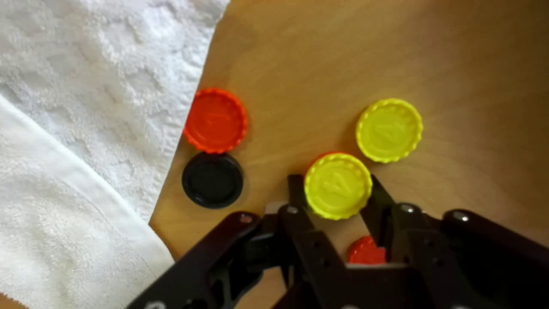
Query: Where would the yellow disc at 389,127 land, bottom or top, once the image is given a quarter-turn clockwise?
Result: bottom
Query: Pushing it toward the image centre, which direction does the white cloth at 104,57 go: left or right?
Result: right
Query: To crop this photo so the black disc at 212,172 stays in but the yellow disc at 389,127 is cut off, which side should I trim from, right or left?
Result: right
